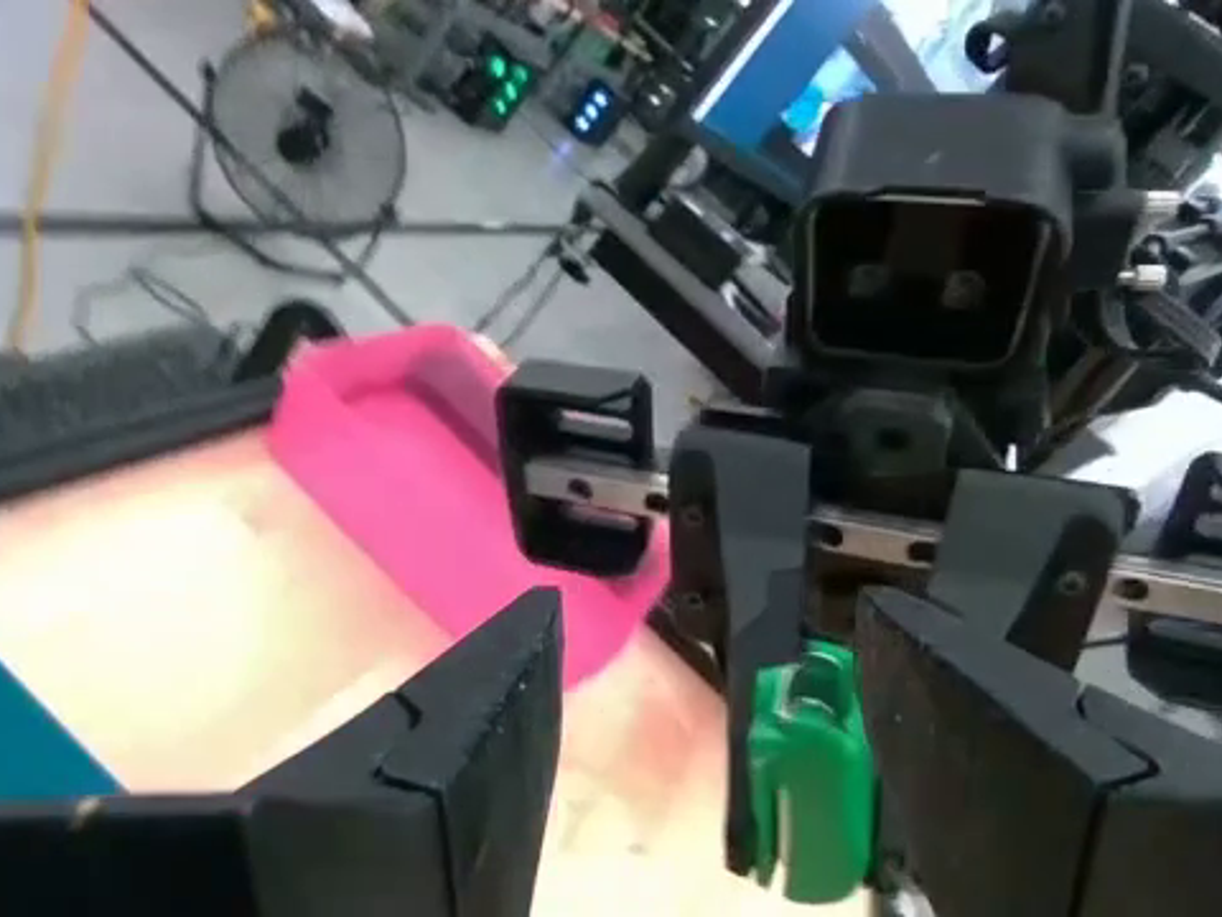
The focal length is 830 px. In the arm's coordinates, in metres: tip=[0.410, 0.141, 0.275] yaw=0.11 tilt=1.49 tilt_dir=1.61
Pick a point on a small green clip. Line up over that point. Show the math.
Small green clip: pixel (808, 734)
Where the gripper would land: below the picture
Gap right in the picture ≈ 0.025 m
Gap up in the picture ≈ -0.001 m
Picture right, in the arm's axes = (cos(yaw), sin(yaw)) = (cos(0.11), sin(0.11)) = (0.994, 0.110)
Picture up, in the arm's axes = (-sin(yaw), cos(yaw)) = (-0.110, 0.994)
Move = gap right * picture right + gap up * picture up = 0.025 * (0.994, 0.110) + (-0.001) * (-0.110, 0.994) = (0.025, 0.002) m
New position = tip + move = (0.410, 0.141) + (0.025, 0.002) = (0.435, 0.143) m
Length of the move = sqrt(0.025^2 + 0.002^2) = 0.025 m
Lined up to begin with (within 0.02 m)? 0.025 >= 0.02, so no
